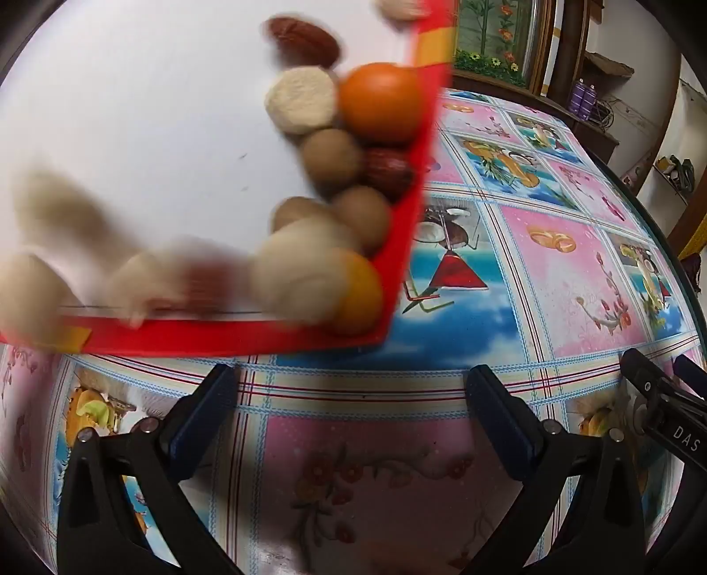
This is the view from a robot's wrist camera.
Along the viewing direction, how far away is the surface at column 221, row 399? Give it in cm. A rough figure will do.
~9 cm
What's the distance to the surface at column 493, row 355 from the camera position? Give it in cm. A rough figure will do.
~12 cm
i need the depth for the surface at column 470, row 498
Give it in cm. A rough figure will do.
~8 cm
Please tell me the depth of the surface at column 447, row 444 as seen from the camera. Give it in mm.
~94 mm
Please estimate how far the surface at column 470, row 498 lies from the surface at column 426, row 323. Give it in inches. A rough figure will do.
~3 in
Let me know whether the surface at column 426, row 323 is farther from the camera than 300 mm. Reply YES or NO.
NO
